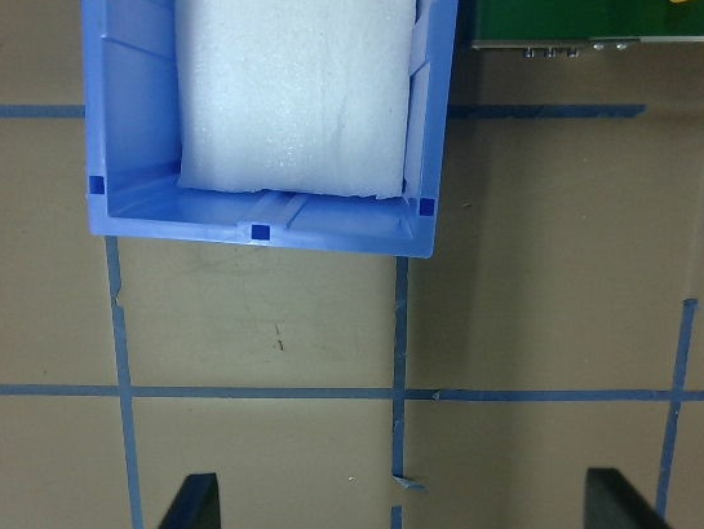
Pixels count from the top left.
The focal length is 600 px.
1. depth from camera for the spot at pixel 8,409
530 millimeters.
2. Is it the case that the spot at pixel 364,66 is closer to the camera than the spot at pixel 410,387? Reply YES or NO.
YES.
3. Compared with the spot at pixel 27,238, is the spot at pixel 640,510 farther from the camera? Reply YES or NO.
NO.
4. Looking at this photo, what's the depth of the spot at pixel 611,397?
518 millimeters.
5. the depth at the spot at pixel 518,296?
498 millimeters.
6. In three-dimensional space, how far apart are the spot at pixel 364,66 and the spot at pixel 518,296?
223 millimeters.
